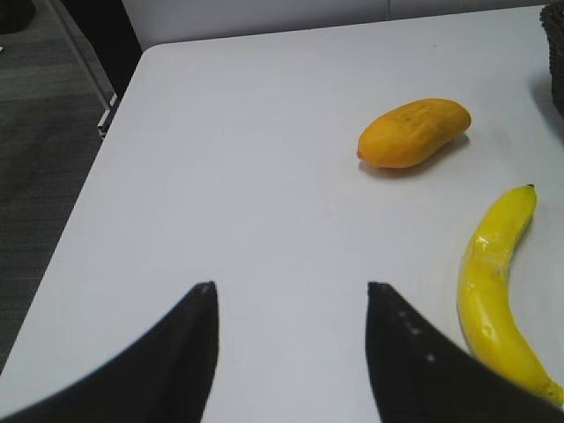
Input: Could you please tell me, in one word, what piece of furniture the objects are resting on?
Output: Table
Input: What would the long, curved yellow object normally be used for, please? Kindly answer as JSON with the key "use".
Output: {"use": "eating"}
Input: Give the 3D distance separating the spot at pixel <177, 40> and the banana @ <498, 292>. In centimetres, please. Number only.
Output: 56.4
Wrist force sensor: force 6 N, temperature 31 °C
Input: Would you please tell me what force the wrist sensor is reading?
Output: The wrist sensor is reading a force of 6 N.
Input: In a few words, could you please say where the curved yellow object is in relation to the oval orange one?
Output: In front and to the right
Input: Work out how far the banana @ <498, 292> is from the camera's viewpoint. In centimetres, please. Number only.
Output: 32.4
Input: Depth estimate for the spot at pixel <137, 294>, please. In centimetres, please. Number only.
Output: 38.0
